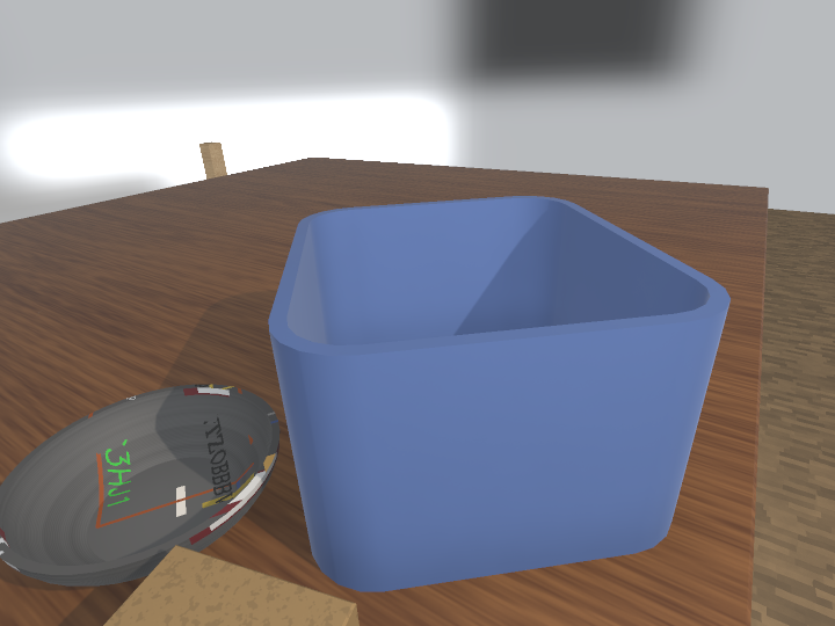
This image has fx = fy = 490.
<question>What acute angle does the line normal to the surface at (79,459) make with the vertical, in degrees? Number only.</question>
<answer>53</answer>
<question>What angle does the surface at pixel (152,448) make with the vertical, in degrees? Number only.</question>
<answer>49</answer>
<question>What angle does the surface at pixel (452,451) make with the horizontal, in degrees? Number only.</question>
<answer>90</answer>
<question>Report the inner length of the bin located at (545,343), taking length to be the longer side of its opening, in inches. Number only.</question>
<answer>8</answer>
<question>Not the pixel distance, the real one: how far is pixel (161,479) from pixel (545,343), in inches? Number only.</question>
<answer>9</answer>
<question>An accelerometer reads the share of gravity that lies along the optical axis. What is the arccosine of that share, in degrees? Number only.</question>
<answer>64</answer>
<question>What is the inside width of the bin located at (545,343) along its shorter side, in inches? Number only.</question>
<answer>7</answer>
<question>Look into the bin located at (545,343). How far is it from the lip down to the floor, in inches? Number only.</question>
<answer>4</answer>
